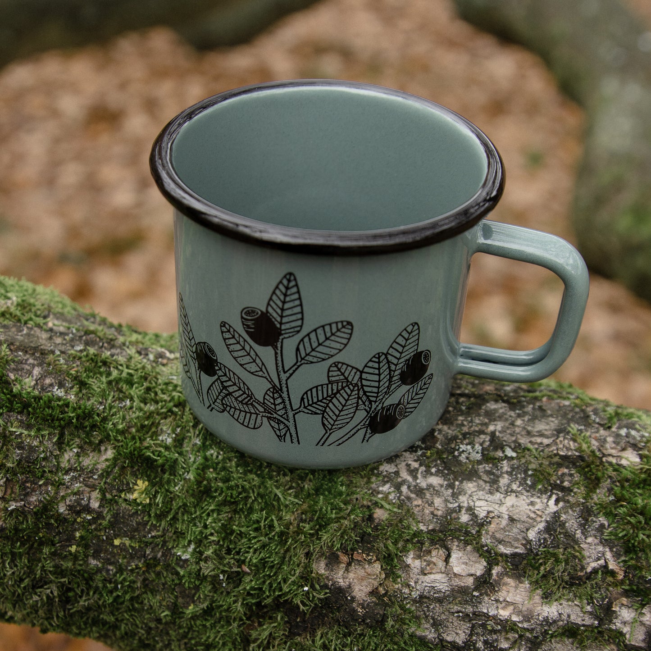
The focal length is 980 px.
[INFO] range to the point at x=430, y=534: 0.259 m
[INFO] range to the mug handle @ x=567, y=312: 0.258 m
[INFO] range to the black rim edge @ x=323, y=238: 0.221 m
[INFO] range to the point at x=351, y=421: 0.254 m
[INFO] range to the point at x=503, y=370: 0.274 m
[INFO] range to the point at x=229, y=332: 0.243 m
